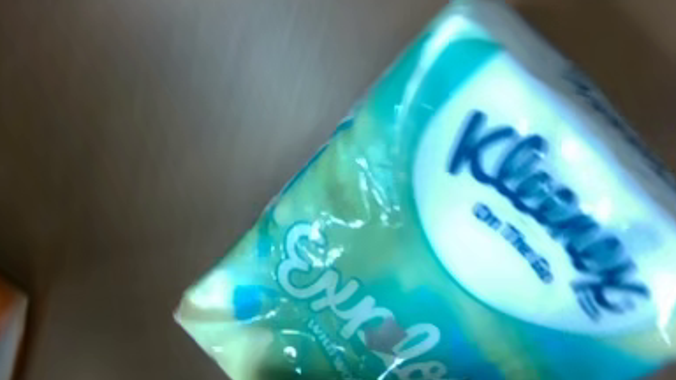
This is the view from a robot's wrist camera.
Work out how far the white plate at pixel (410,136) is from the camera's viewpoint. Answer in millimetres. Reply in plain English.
No white plate in view, so I can't say.
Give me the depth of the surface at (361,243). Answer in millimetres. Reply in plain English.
Close to 81mm.
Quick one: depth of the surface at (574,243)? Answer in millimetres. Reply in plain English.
70mm from the camera.
